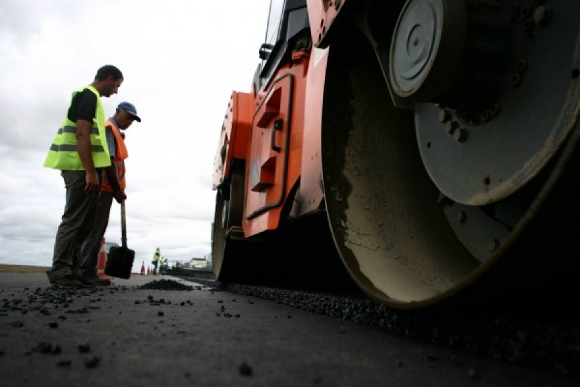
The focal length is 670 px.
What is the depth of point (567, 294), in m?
2.89
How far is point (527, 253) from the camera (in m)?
2.57
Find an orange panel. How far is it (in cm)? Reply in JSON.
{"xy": [275, 148], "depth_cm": 441.2}
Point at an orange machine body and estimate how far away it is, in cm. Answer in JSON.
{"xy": [276, 144], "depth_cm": 445.7}
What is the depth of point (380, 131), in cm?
349.9
